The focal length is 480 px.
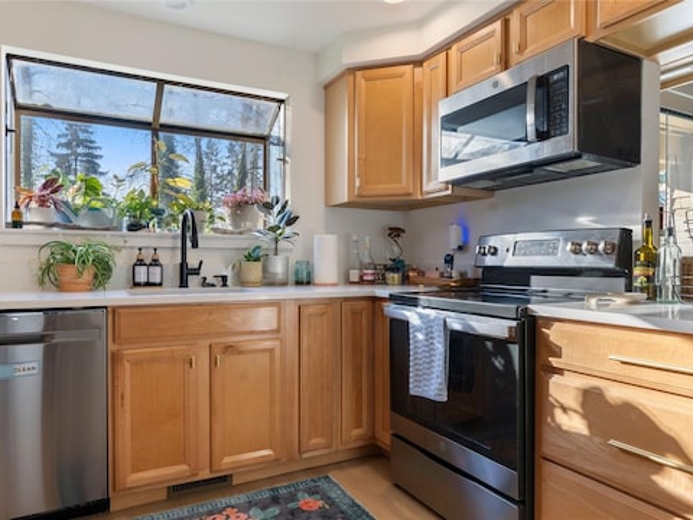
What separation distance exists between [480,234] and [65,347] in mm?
2037

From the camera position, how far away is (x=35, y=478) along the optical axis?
1.76m

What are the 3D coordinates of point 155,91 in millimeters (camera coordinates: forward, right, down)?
(2755, -1120, -983)

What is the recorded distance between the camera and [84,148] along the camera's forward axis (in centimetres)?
261

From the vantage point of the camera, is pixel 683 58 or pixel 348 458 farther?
pixel 348 458

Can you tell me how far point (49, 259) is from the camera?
7.17 feet

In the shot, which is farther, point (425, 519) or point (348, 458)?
point (348, 458)

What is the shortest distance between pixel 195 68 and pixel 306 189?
934 millimetres

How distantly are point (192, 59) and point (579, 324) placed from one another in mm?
2386

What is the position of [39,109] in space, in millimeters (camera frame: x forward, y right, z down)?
(2506, -1645, -808)

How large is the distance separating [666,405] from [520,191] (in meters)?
1.36

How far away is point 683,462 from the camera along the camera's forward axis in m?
1.21

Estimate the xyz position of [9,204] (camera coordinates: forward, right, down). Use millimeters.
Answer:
(2335, -1687, -278)

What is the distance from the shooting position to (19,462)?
5.68 ft

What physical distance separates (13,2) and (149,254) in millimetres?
1354

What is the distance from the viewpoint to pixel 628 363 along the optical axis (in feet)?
4.36

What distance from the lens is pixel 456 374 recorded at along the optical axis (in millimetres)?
1815

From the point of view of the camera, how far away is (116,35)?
2473mm

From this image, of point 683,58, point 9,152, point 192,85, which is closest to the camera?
point 683,58

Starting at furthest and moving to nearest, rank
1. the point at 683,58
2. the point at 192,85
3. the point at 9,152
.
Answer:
the point at 192,85, the point at 9,152, the point at 683,58

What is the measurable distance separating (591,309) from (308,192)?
1893mm

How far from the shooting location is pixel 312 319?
2.30 meters
